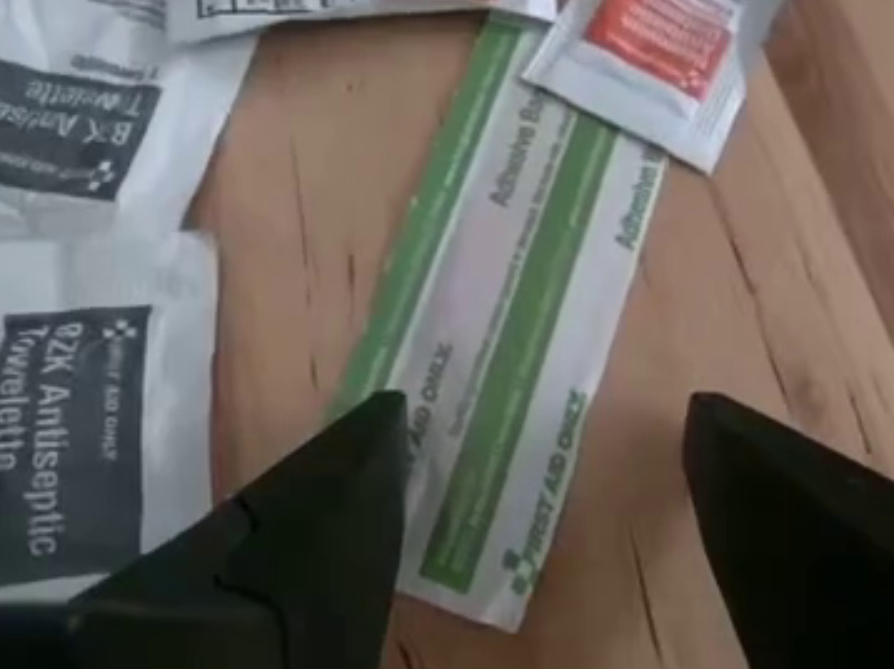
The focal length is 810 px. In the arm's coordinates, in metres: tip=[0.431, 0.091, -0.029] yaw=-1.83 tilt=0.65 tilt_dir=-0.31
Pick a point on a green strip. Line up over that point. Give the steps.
Green strip: pixel (458, 537)
Where the gripper would land: (552, 422)
Offset right in the image ≈ -0.013 m
Offset up in the image ≈ -0.016 m
Image right, in the arm's axes = (cos(yaw), sin(yaw)) = (cos(-1.83), sin(-1.83)) = (-0.256, -0.967)
Image up, in the arm's axes = (-sin(yaw), cos(yaw)) = (0.967, -0.256)
Move = offset right × image right + offset up × image up = -0.013 × (-0.256, -0.967) + (-0.016) × (0.967, -0.256) = (-0.012, 0.017) m
Target = tip + move = (0.431, 0.091) + (-0.012, 0.017) = (0.419, 0.108) m
Distance to move = √((-0.012)² + 0.017²) = 0.021 m
Lined up before the move (within 0.02 m)? 0.021 ≥ 0.02, so no
